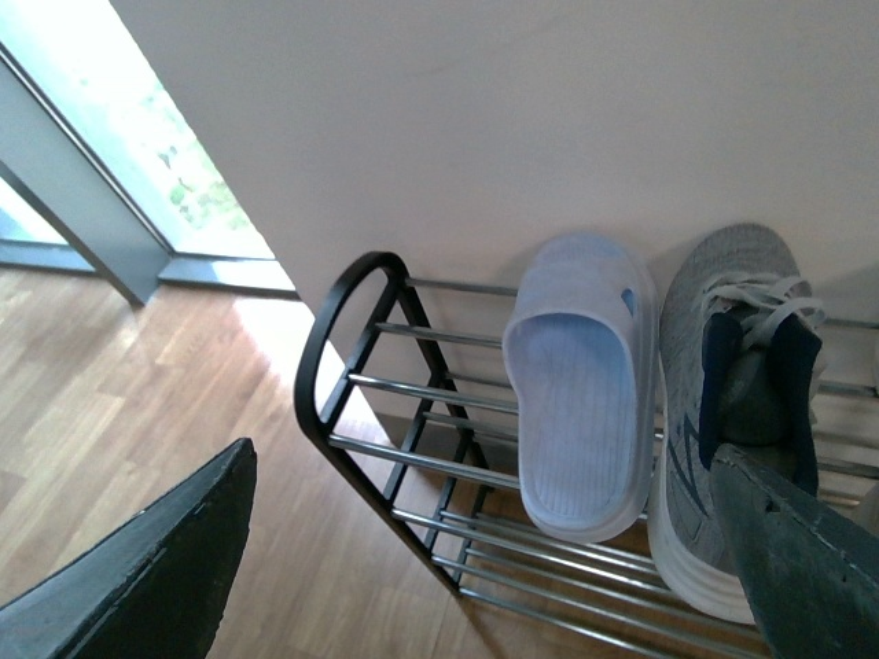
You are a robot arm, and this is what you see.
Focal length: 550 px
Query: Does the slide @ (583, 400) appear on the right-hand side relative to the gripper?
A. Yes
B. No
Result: A
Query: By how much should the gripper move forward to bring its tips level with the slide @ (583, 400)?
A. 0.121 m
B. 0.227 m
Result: B
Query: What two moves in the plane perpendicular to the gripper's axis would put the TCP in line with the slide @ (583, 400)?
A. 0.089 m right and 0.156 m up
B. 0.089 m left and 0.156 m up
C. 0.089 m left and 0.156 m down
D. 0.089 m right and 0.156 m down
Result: D
